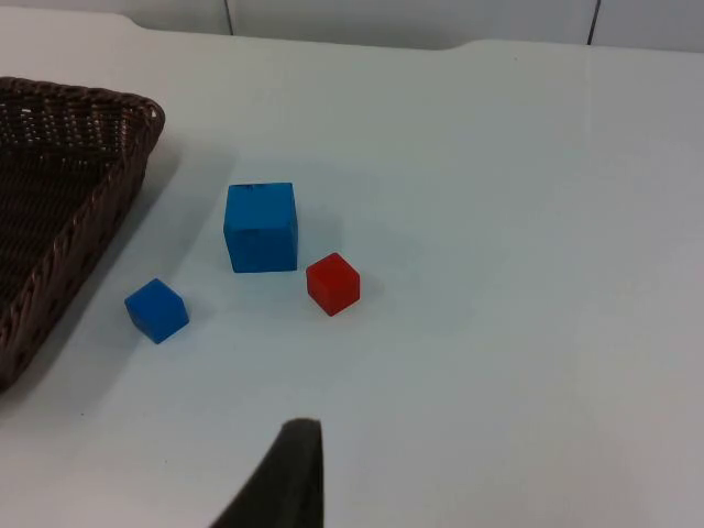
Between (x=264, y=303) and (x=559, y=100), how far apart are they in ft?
1.176

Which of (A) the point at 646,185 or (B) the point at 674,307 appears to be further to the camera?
(A) the point at 646,185

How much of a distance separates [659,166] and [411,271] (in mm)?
244

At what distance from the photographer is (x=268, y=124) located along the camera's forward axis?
0.649 m

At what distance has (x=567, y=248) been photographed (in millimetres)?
524

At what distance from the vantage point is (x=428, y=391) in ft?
1.464

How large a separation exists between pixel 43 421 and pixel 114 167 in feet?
0.627

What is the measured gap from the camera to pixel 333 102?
668mm

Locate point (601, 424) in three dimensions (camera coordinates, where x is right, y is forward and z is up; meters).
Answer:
(0.157, 0.424, -0.089)

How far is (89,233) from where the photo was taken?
1.582 feet

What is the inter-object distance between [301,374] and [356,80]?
35.7 cm

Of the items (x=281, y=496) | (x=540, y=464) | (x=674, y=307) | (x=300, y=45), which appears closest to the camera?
(x=281, y=496)

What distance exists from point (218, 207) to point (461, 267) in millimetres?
215

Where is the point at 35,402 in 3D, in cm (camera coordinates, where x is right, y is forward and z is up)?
(-21.3, 45.8, -8.1)

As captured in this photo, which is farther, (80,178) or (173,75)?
(173,75)

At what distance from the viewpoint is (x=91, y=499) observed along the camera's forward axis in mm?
410

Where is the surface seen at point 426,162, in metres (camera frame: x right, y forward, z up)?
(0.068, 0.601, 0.108)

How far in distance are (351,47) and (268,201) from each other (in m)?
0.306

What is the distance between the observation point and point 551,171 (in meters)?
0.584

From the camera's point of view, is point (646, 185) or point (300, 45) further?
point (300, 45)

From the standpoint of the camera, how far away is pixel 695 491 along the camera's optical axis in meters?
0.392

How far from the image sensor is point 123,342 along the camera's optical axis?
48.7cm

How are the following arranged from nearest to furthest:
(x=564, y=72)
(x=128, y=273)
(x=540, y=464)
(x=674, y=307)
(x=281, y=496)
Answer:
(x=281, y=496), (x=540, y=464), (x=674, y=307), (x=128, y=273), (x=564, y=72)
